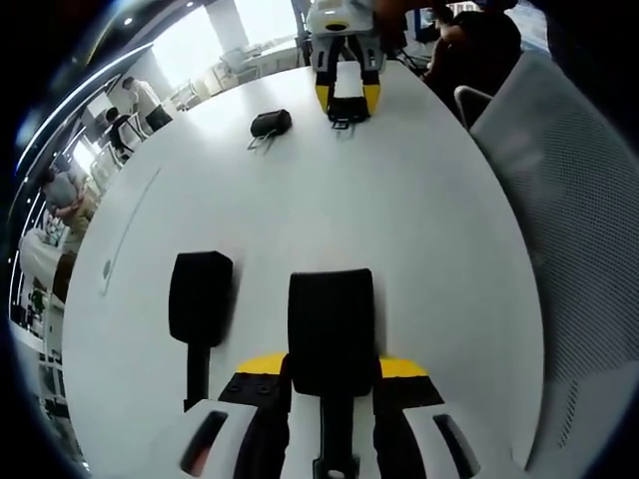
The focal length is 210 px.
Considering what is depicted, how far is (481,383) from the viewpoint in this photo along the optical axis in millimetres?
104

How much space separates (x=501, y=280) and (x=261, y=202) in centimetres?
24.2

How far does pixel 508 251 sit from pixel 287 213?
0.705 feet

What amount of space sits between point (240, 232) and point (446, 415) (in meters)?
0.210

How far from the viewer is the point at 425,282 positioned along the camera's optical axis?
14.7cm

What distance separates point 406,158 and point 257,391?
0.790 ft

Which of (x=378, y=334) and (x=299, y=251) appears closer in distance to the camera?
(x=378, y=334)

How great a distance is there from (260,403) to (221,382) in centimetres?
11.0

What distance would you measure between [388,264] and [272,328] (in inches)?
4.01

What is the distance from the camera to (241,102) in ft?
1.272

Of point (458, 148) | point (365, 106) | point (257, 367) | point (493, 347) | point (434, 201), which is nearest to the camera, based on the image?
point (257, 367)

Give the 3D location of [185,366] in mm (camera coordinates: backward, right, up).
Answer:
(-142, -133, -106)

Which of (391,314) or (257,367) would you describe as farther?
(391,314)

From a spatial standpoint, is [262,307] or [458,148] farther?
[458,148]

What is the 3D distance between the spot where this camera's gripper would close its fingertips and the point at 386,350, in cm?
4.1

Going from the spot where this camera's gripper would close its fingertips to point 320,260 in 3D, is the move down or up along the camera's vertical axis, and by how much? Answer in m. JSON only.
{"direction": "up", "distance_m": 0.052}

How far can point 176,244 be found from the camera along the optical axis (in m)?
0.207

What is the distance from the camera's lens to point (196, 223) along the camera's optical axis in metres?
0.215

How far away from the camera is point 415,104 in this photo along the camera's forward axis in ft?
0.863

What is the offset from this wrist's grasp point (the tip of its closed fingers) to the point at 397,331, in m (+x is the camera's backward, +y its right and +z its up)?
(-0.020, 0.045, 0.003)

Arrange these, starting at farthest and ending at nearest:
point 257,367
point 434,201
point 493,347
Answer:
point 434,201
point 493,347
point 257,367

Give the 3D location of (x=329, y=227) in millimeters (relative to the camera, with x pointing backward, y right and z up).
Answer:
(-181, 2, 23)

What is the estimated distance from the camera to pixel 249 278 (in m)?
0.171

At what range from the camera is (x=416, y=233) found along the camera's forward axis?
16.6cm

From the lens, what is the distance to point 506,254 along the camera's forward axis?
0.465 feet

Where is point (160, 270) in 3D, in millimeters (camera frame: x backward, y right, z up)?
(-195, -202, -21)

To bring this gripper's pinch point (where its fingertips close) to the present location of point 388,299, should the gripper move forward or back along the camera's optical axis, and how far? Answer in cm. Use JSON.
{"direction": "forward", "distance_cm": 3.1}
